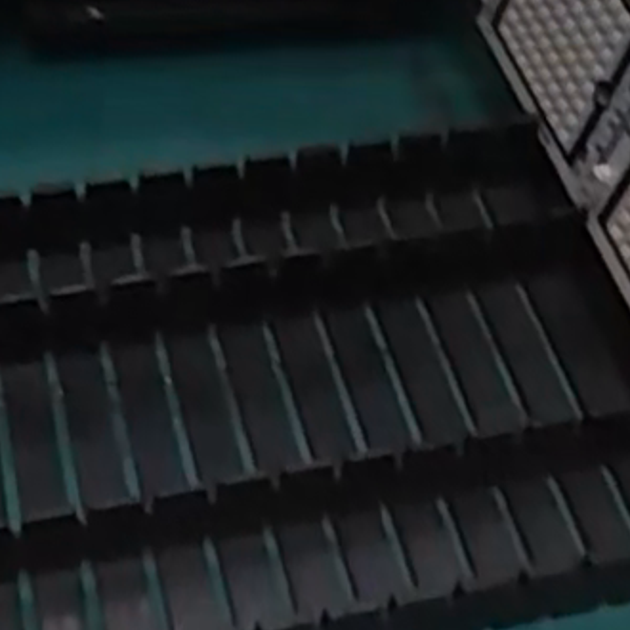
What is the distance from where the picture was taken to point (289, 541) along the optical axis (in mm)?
327

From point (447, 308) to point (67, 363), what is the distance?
0.111 meters

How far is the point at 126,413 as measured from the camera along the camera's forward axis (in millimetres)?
341

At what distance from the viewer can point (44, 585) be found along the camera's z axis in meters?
0.310

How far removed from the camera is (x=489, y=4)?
0.401 metres

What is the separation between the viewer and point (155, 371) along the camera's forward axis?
349mm

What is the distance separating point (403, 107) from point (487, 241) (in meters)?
0.098

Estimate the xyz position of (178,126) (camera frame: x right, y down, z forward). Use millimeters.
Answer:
(-49, -67, 438)

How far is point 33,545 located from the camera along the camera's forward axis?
0.289m

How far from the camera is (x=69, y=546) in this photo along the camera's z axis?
296mm

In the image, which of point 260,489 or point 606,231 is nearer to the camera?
point 260,489

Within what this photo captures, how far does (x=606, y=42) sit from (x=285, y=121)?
5.18 inches

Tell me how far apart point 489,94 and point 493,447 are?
161 millimetres

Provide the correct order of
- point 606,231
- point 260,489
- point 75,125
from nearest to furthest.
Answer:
1. point 260,489
2. point 606,231
3. point 75,125

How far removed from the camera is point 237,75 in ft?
1.397

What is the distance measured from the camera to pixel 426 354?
1.207 ft

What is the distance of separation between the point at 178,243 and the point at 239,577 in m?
0.105

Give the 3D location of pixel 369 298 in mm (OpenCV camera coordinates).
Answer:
(15, -5, 360)

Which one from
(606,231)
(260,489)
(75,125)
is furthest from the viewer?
(75,125)

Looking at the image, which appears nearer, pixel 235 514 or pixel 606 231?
pixel 235 514

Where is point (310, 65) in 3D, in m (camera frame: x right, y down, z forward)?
(-0.002, -0.086, 0.426)

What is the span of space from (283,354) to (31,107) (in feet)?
0.480
